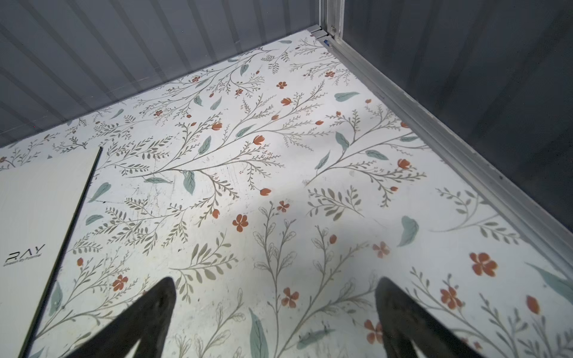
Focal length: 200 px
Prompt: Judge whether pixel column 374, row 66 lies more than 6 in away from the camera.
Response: Yes.

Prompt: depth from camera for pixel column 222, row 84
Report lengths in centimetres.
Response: 34.9 cm.

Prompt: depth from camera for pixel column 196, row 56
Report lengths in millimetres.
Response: 416 mm.

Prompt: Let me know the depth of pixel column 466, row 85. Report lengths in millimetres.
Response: 225 mm.

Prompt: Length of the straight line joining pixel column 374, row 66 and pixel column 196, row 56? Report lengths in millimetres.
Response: 351 mm.

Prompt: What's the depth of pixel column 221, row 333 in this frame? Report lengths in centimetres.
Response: 15.7 cm.

